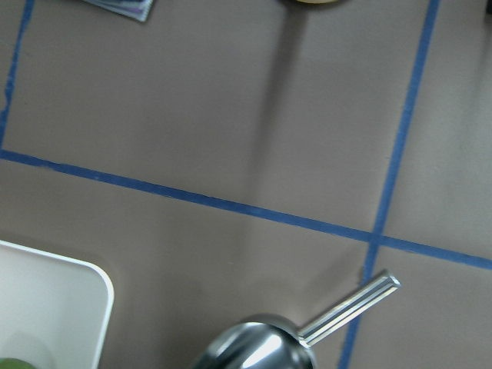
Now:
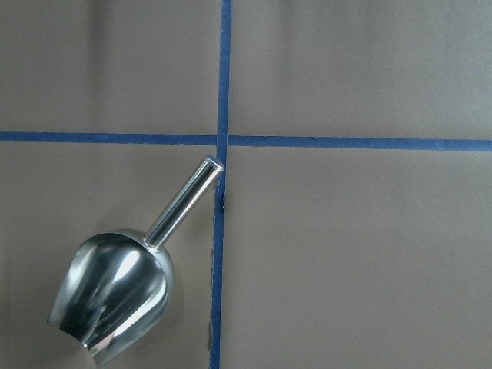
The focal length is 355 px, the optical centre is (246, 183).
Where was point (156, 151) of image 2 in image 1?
[307, 236]
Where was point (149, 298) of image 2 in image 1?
out of view
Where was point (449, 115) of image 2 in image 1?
out of view
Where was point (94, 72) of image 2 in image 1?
[258, 145]
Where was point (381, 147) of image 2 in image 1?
out of view
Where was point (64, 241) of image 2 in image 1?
[194, 304]
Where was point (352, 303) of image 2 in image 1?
out of view
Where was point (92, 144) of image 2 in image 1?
[242, 216]
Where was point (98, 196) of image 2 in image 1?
[239, 267]
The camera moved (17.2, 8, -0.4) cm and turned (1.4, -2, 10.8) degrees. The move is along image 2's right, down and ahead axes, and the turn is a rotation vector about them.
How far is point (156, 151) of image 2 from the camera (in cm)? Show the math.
Same point in image 1: (307, 236)
Lens distortion: small
Without the rotation = (307, 236) rotated by (-1.4, 2, -10.8) degrees = (330, 232)
Parallax in x = 330 - 156 = 174 px
Pixels from centre = 330 - 246 = 84 px
Depth = (focal length * move right - pixels from centre * move ahead) / parallax = (355 * 17.2 - 84 * (-0.4)) / 174 = (6106 - (-33.6)) / 174 = 6139.6 / 174 = 35.3 cm
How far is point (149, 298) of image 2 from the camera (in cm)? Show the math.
Same point in image 1: out of view, so can't triangulate
Depth by eye ≈ 32.1 cm
